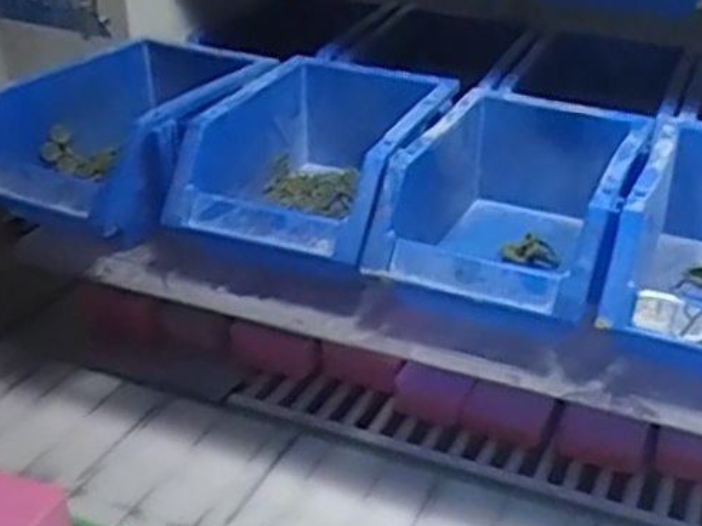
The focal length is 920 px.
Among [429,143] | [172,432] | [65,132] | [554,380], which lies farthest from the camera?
[65,132]

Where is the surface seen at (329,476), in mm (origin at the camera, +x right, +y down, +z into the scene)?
(-12, 127, 546)

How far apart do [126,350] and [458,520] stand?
272 mm

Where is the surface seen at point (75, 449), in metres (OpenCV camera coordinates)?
(-0.165, 0.113, 0.569)

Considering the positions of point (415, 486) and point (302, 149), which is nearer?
point (415, 486)

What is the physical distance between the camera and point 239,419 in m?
0.60

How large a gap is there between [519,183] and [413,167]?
143 millimetres

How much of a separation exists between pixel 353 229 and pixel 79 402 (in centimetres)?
23.6

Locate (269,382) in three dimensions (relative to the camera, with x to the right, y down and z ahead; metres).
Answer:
(-0.055, 0.082, 0.635)

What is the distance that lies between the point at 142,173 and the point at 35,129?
0.13m

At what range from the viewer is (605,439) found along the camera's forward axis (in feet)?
1.84

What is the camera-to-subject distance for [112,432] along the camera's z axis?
0.58 meters

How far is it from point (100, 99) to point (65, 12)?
123 millimetres

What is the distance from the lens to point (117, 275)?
0.56m

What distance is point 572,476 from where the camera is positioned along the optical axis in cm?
54.8

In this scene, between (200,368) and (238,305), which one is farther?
(200,368)

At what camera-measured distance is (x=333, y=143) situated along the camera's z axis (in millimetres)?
673

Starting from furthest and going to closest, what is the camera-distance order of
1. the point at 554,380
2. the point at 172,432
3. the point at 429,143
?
the point at 172,432 > the point at 429,143 > the point at 554,380

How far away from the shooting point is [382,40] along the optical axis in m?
0.76

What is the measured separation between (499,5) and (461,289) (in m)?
0.35

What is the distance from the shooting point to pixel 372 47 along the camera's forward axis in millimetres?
752

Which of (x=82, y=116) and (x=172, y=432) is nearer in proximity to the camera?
(x=172, y=432)

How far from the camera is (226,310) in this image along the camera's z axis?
1.763ft
